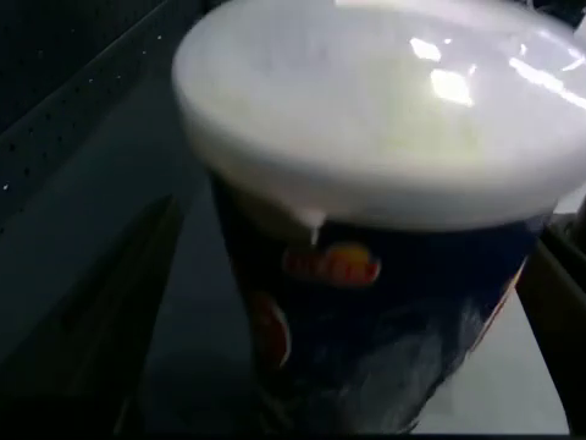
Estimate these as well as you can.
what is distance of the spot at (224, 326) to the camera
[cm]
The depth of the spot at (224, 326) is 27 cm.

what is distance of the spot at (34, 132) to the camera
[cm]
The depth of the spot at (34, 132) is 35 cm.

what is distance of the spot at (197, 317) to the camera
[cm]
The depth of the spot at (197, 317) is 27 cm.

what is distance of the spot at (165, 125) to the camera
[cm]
The depth of the spot at (165, 125) is 43 cm.

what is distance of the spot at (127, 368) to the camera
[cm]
The depth of the spot at (127, 368) is 9 cm.

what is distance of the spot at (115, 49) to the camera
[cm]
The depth of the spot at (115, 49) is 44 cm.

